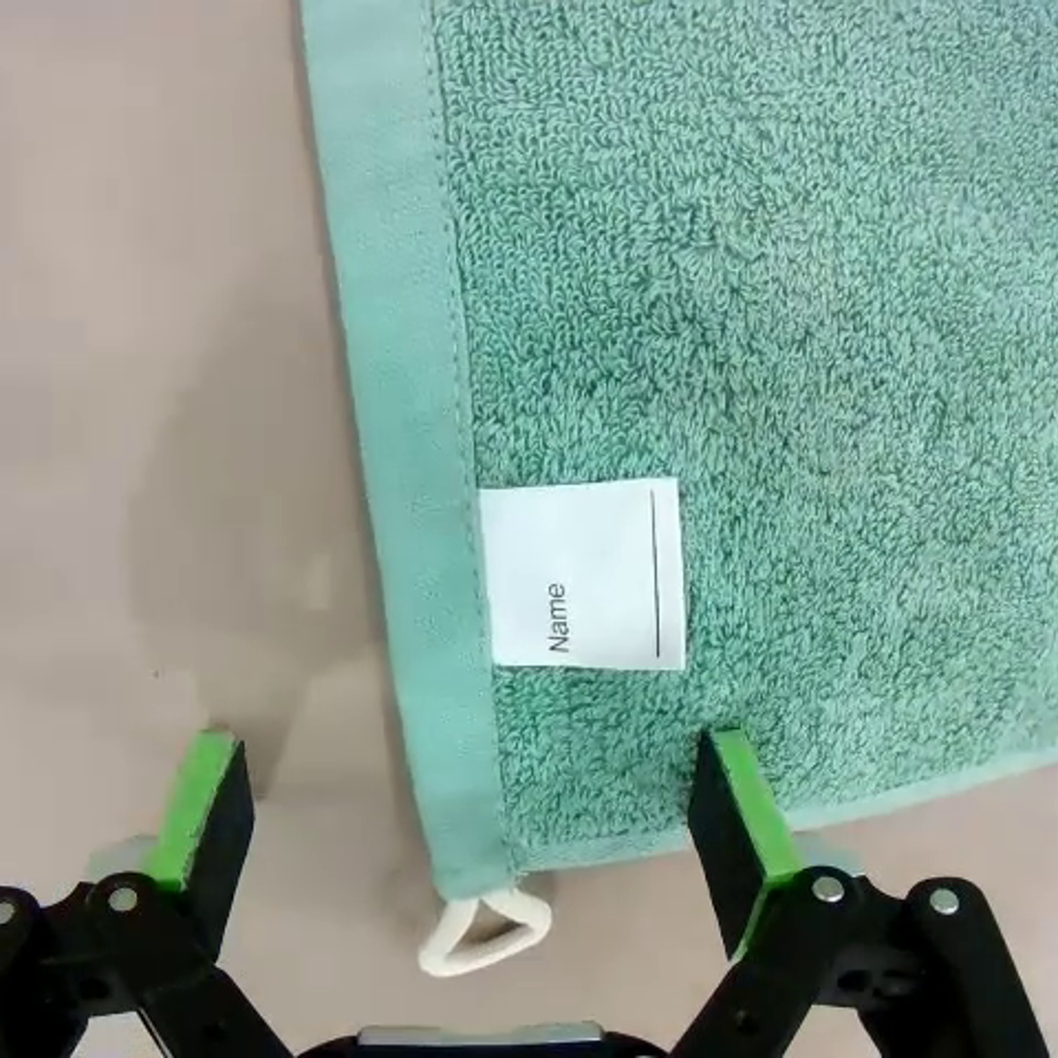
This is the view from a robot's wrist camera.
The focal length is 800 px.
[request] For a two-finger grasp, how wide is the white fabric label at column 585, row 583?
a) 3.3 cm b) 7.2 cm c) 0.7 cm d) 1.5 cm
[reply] a
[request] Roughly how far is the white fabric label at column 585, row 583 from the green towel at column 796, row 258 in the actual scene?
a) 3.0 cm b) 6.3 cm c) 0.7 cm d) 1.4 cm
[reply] b
